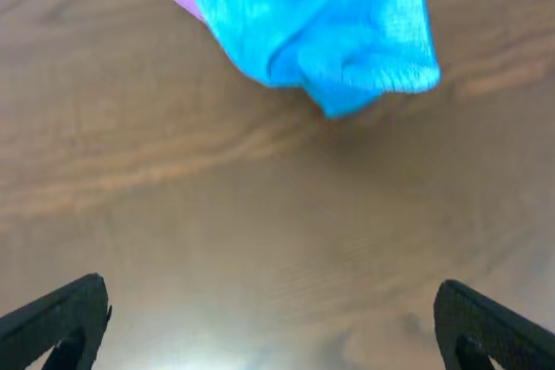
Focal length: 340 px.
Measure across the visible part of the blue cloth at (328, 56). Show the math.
True span ~ 21.7 cm
Opposite edges: (229, 56), (434, 56)
Span in the image = 434 - 229 = 205 px
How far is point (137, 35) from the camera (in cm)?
38.7
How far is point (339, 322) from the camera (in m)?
0.297
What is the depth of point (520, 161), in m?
0.320
